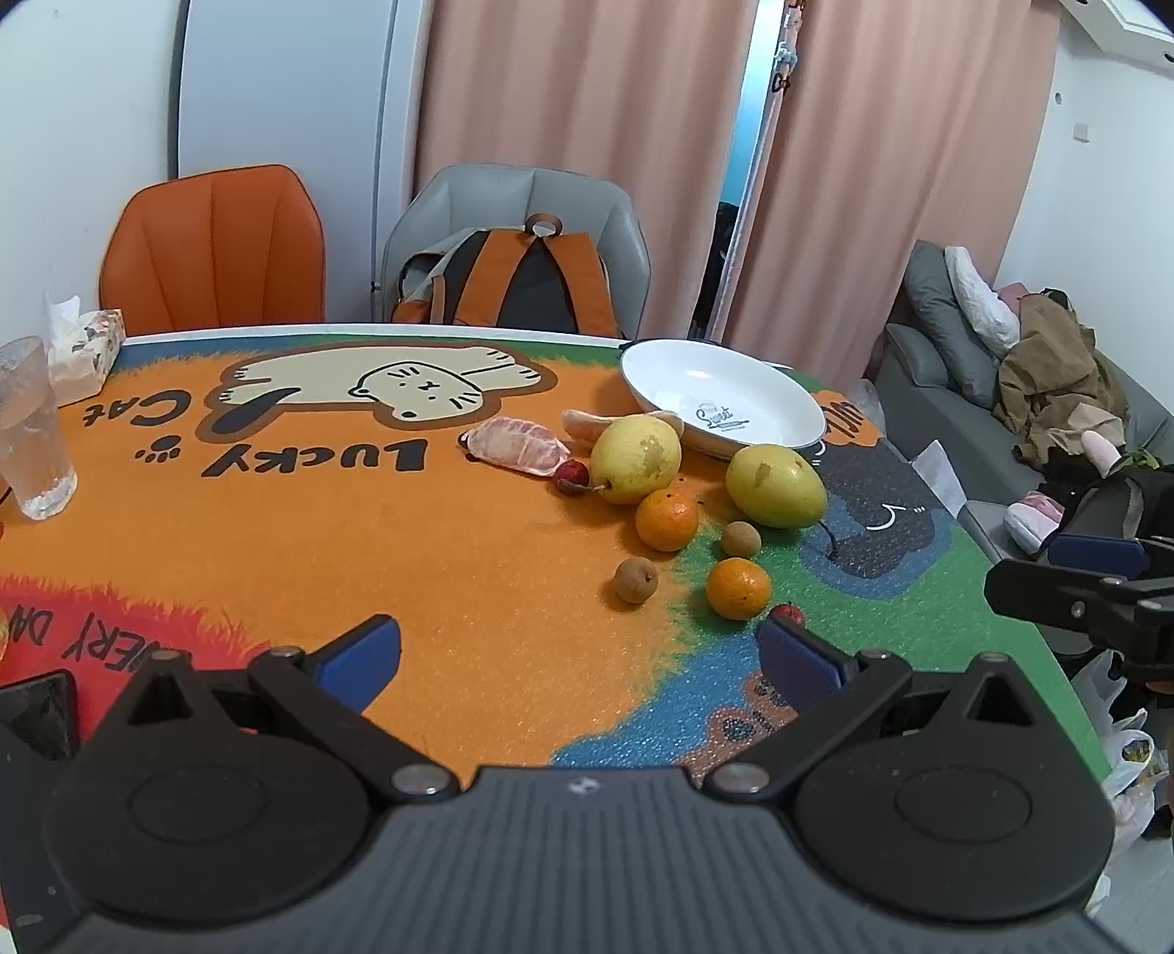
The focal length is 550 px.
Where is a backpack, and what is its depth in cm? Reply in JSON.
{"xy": [523, 279], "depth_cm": 82.6}
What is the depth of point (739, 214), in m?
1.579
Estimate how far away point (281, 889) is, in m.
0.037
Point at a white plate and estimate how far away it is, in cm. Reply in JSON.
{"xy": [731, 398], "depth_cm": 55.5}
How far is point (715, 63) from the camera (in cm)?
124.5
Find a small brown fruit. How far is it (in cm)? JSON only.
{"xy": [637, 577], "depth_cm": 31.5}
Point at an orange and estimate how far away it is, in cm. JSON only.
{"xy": [739, 584], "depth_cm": 31.2}
